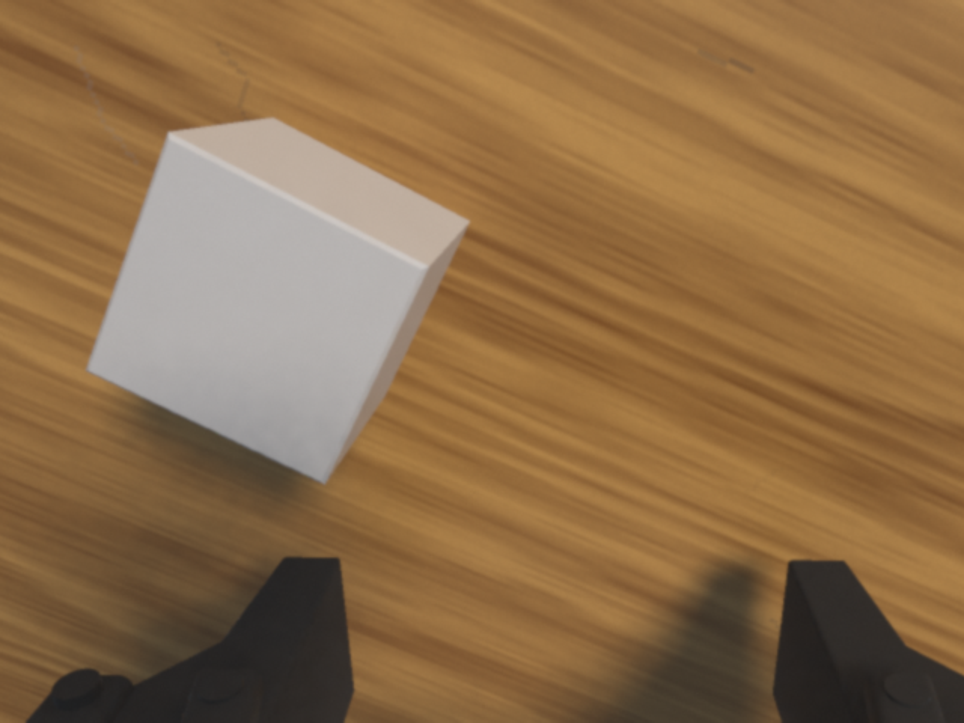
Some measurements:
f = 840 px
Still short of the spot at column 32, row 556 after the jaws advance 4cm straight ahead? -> Nope
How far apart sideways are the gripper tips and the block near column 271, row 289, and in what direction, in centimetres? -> Left by 3.1cm
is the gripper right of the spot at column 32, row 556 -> Yep
